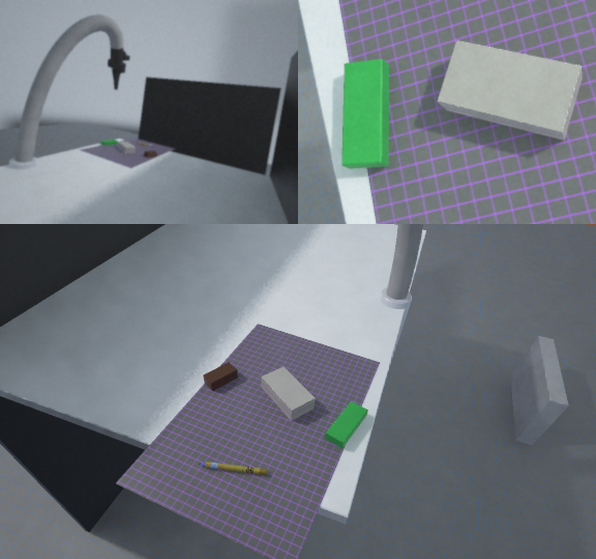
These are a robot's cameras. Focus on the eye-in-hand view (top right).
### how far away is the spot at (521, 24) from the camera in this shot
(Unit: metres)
Roughly 0.511 m.

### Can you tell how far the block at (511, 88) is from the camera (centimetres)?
That's 46.2 cm.

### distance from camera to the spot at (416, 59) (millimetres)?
530 mm, roughly.

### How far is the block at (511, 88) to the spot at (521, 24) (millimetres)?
Roughly 81 mm in a straight line.

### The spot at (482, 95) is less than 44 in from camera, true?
Yes

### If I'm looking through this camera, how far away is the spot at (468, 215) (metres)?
The depth is 0.478 m.

